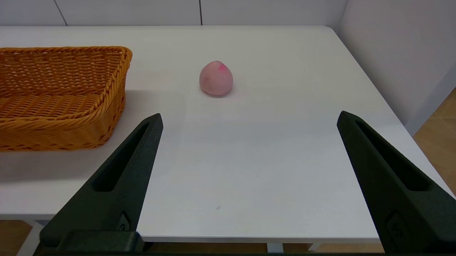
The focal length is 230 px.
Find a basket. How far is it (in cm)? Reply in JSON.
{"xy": [60, 96], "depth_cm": 39.9}
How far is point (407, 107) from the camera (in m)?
0.38
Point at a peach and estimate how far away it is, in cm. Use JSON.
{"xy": [215, 78], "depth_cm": 39.4}
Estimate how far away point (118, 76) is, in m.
0.32
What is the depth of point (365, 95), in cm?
41.2
